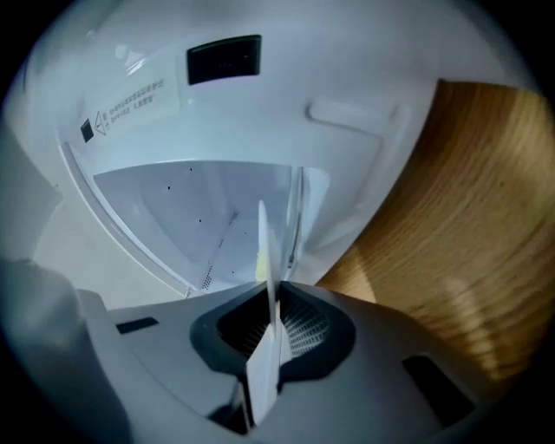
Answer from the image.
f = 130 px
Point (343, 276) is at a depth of 12 cm.
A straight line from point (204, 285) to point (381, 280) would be 31 cm long.
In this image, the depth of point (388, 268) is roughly 7 cm.
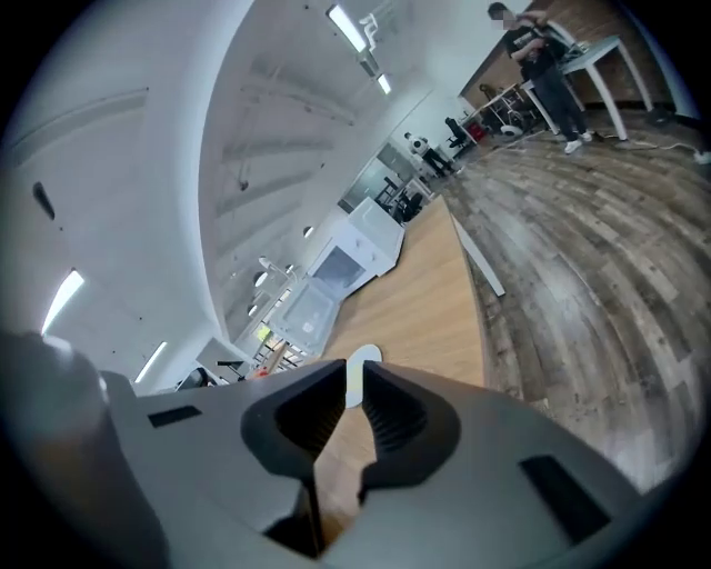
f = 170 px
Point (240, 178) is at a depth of 227 cm.
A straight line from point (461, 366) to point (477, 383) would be 4 cm long.
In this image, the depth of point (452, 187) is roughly 293 cm.
